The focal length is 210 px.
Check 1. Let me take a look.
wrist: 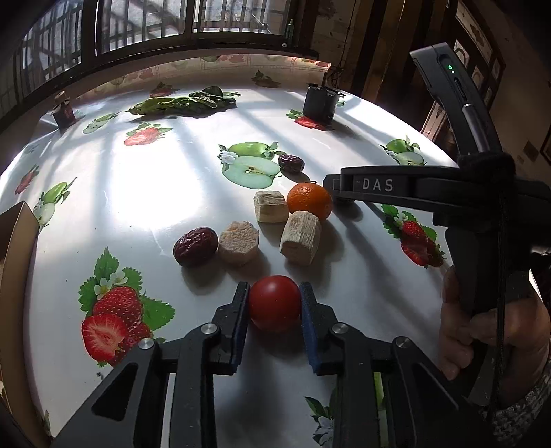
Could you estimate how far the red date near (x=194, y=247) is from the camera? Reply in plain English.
About 4.9 inches.

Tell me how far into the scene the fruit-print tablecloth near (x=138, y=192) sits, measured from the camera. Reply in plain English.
Around 6.6 inches.

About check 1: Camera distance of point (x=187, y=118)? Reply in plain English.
Its depth is about 10.9 inches.

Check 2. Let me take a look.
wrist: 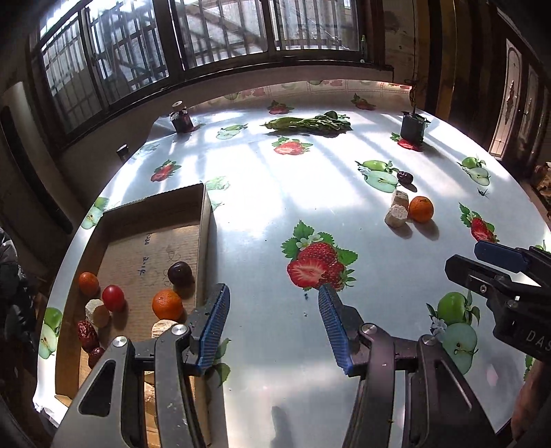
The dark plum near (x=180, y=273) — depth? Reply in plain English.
About 7.8 inches.

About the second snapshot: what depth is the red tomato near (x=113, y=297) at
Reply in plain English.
Its depth is about 7.0 inches.

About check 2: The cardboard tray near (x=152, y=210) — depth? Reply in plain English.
Approximately 11.0 inches.

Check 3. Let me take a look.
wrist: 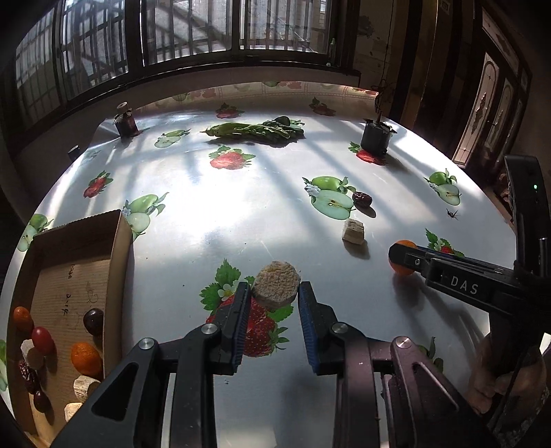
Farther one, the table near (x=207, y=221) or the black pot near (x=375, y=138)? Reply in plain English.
The black pot lies farther out.

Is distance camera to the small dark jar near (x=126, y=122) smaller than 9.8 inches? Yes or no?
no

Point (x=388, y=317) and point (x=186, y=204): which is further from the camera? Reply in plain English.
Probably point (x=186, y=204).

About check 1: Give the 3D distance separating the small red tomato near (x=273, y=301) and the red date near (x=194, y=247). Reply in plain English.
Straight line: 2.3 inches.

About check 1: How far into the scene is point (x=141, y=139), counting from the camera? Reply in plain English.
Maybe 9.0 inches.

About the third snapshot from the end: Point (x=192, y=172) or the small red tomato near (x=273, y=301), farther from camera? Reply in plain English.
It's point (x=192, y=172).

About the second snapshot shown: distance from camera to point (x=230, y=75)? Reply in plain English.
The camera is 37.3 inches from point (x=230, y=75).

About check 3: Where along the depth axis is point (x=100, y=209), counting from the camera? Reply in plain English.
Roughly 9.7 inches from the viewpoint.

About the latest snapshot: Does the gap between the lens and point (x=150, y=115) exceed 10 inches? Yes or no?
yes

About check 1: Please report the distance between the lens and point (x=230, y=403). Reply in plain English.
3.3 inches.

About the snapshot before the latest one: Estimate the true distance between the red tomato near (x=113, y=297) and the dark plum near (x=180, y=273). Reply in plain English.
3.6 inches or so.

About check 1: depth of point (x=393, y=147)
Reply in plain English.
Roughly 12.1 inches from the viewpoint.

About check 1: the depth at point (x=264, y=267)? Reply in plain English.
About 5.6 inches from the camera.

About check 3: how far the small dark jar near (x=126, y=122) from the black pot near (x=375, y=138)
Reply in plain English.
It's about 23.9 inches.

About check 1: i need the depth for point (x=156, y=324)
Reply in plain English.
4.1 inches or so.

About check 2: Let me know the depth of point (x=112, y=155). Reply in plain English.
Roughly 45.6 inches.

